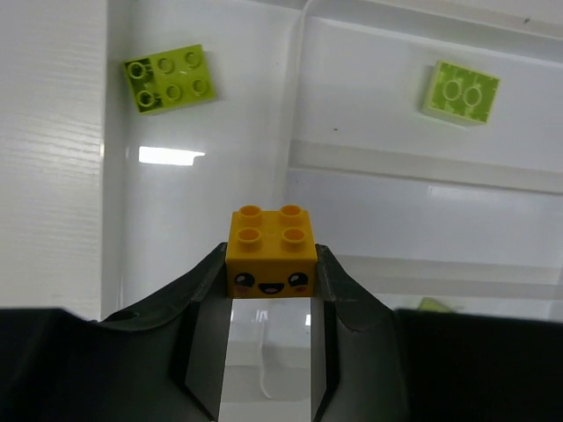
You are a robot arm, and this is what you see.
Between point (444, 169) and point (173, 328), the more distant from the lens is point (444, 169).
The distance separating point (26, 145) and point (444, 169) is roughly 29.0 cm.
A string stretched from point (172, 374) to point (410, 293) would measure 24.9 cm.
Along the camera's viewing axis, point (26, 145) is 21.7 cm out.
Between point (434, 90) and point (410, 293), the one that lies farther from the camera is point (410, 293).
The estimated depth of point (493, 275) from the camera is 28.9 cm.
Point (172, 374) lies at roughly 6.8 cm from the camera.
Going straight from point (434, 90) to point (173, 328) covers 22.6 cm.
